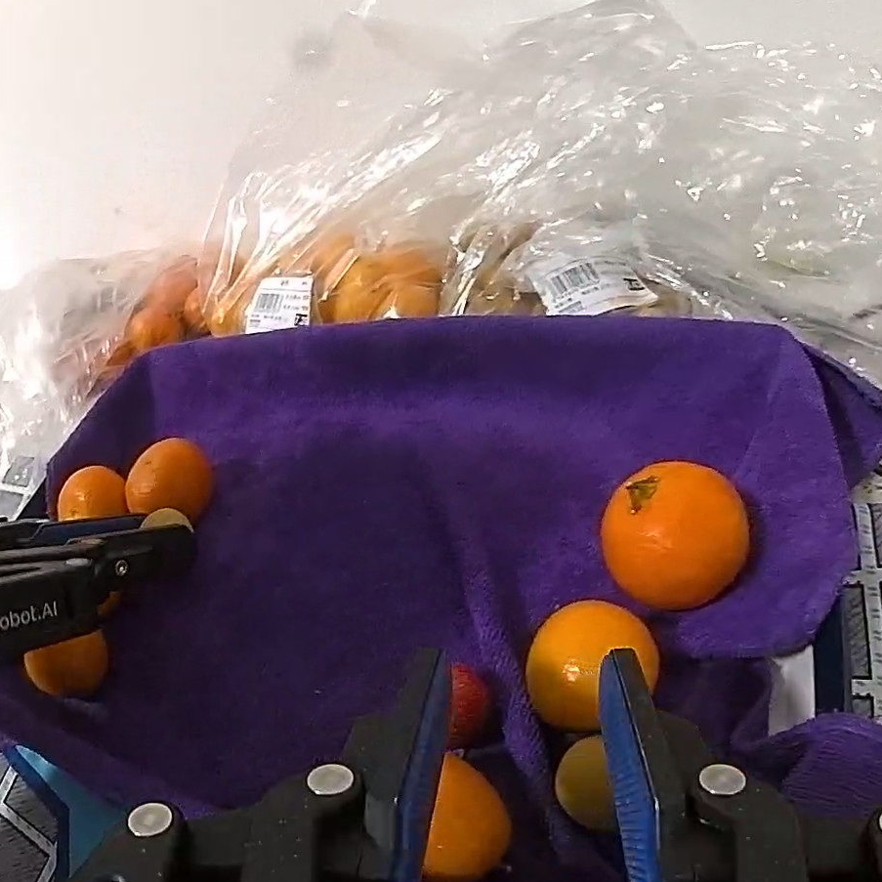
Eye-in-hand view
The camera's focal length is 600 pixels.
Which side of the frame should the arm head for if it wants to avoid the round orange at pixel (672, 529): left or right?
left
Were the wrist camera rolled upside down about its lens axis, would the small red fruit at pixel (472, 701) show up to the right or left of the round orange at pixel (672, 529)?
right
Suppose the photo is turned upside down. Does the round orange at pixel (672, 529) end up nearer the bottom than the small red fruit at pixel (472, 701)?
yes
